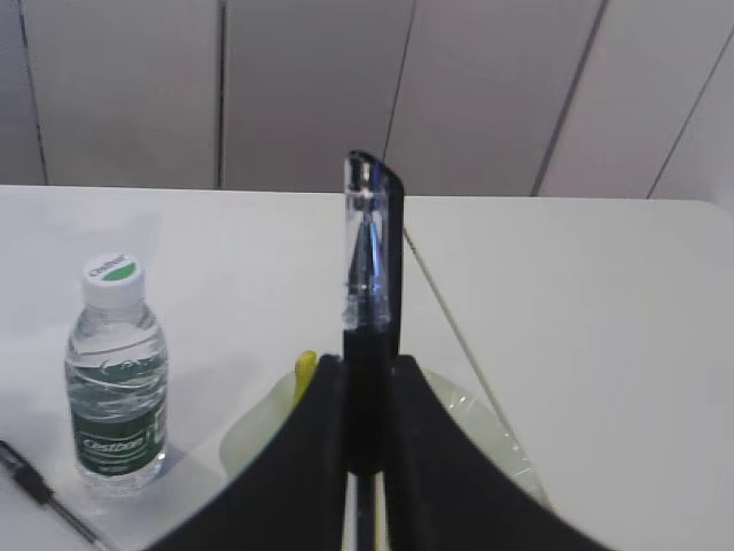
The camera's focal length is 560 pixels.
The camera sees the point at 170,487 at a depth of 41 centimetres.
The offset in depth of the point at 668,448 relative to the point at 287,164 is -86 centimetres.
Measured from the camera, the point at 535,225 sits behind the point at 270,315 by 25 centimetres.
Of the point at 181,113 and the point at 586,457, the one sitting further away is the point at 181,113.
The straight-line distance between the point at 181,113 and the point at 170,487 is 96 centimetres.
